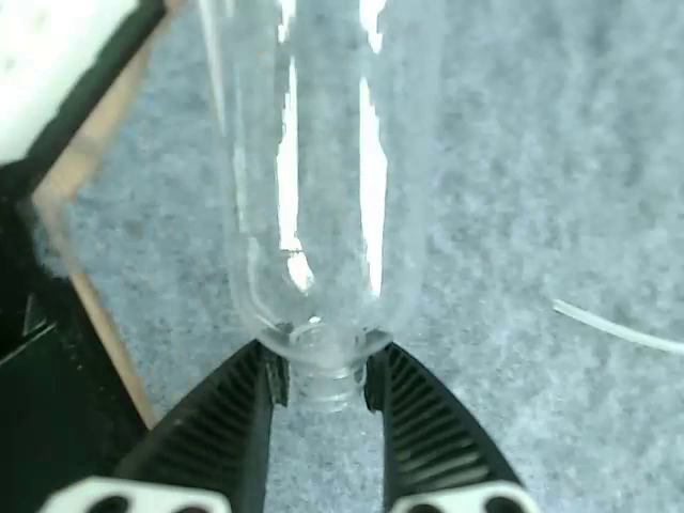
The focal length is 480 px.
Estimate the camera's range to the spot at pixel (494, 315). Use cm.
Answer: 13.4 centimetres
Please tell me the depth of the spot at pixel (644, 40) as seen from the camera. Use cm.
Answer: 11.2 centimetres
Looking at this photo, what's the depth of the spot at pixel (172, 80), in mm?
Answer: 117 millimetres
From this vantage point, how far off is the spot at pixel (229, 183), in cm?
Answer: 12.4 centimetres
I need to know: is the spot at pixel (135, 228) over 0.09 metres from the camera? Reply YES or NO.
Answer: YES
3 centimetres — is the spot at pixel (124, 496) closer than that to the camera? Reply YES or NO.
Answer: NO
